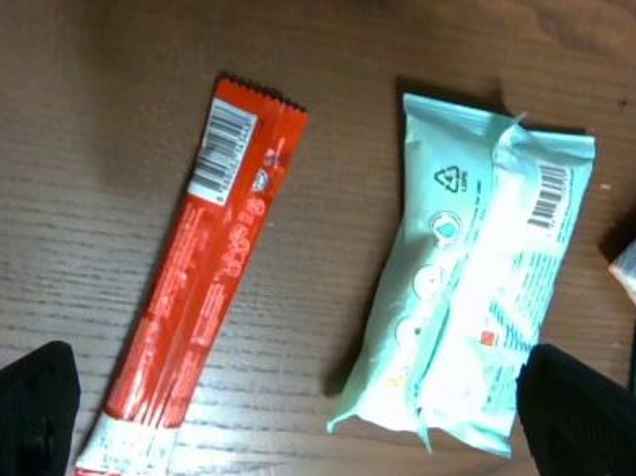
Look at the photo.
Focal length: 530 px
> Is the red stick pack seen at [255, 123] positioned less than 200 millimeters from the arm's fingertips? Write 1 for yes and 0 for no.
1
> If we only count the gripper's forward direction, how far is the pale green pack seen at [498, 176] from the fingertips?
97 millimeters
> Is the pale green pack seen at [498, 176] leftwards compared to the claw? Write 1 for yes and 0 for no.
0
